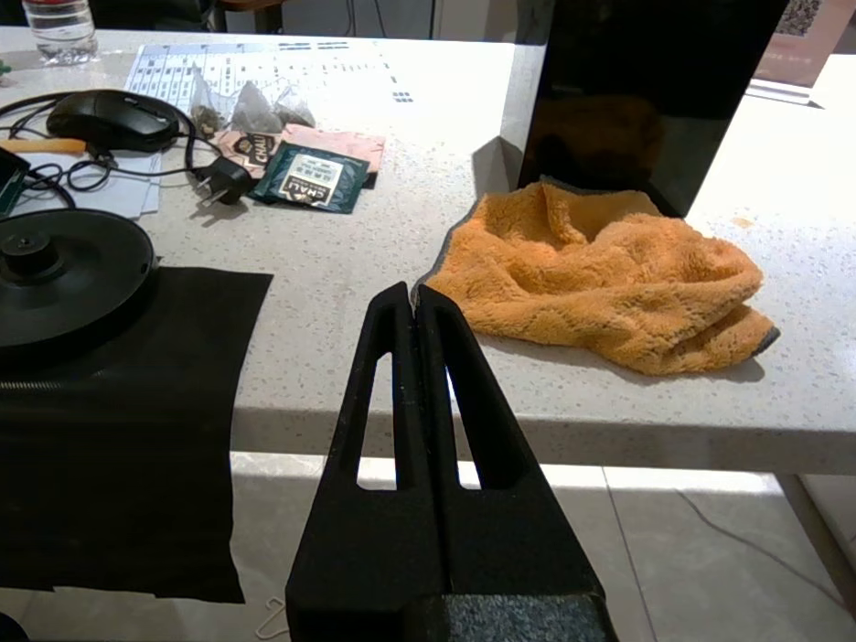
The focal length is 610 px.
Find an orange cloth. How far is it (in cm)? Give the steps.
Position in the image: (577, 271)
Opposite edges: (451, 235), (754, 311)
Size in pixels = √((754 - 451)² + (311 - 235)²) = 312 px
True size ≈ 18.1 cm
Distance = focal length × true size / size in pixels = 610 × 18.1 / 312 = 35.4 cm
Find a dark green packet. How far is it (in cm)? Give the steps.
Position in the image: (313, 176)
Opposite edges: (265, 170), (359, 190)
Size in pixels = √((359 - 265)² + (190 - 170)²) = 96 px
True size ≈ 7.4 cm
Distance = focal length × true size / size in pixels = 610 × 7.4 / 96 = 47.0 cm
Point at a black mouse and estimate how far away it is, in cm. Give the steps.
Position in the image: (118, 120)
Opposite edges: (55, 106), (178, 135)
Size in pixels = √((178 - 55)² + (135 - 106)²) = 126 px
True size ≈ 10.4 cm
Distance = focal length × true size / size in pixels = 610 × 10.4 / 126 = 50.3 cm
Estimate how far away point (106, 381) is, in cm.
32.0
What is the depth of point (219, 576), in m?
0.390
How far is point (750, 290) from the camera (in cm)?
33.3
